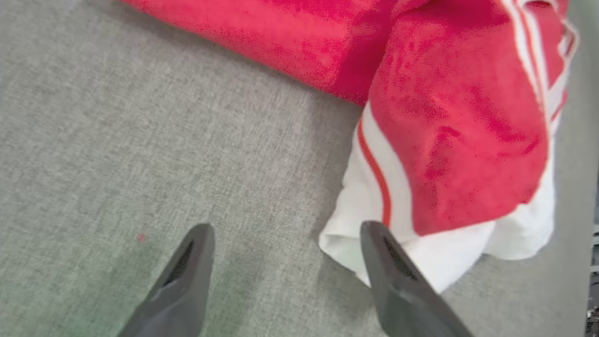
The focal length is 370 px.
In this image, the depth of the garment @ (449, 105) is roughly 128 millimetres.
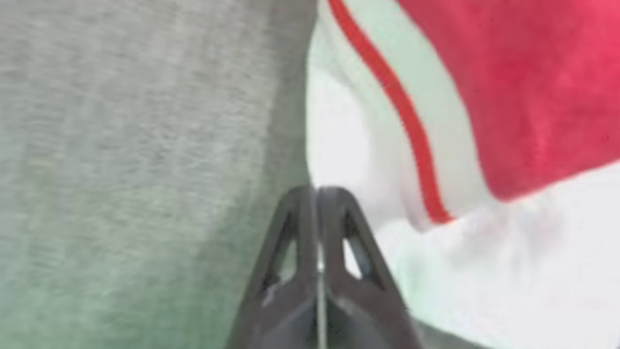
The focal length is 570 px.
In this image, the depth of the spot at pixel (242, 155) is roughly 112 millimetres.
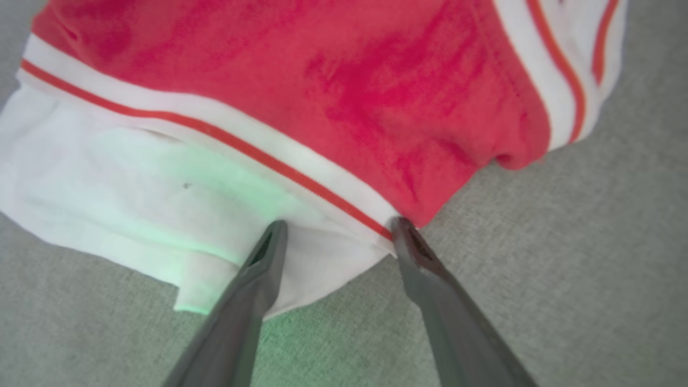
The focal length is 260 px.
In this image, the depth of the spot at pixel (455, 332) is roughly 62 millimetres.
